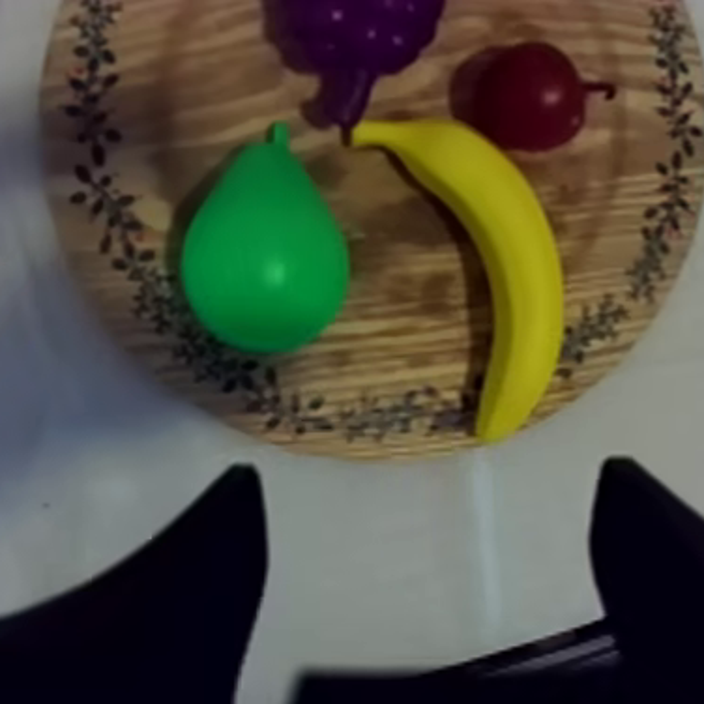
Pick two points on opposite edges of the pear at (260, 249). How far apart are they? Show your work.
Real size: about 7.0 cm
Edge pixels: (180, 292), (332, 211)
Size in the image = sqrt((332 - 180)^2 + (292 - 211)^2) = 172 px
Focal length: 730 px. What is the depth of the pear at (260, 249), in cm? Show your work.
Distance from the camera = focal length * real size / size in the image = 730 * 7.0 / 172 = 29.7 cm
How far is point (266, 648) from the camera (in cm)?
35.2
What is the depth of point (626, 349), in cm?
37.2
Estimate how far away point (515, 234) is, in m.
0.310
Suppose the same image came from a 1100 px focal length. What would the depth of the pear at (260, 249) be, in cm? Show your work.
Distance from the camera = focal length * real size / size in the image = 1100 * 7.0 / 172 = 44.8 cm
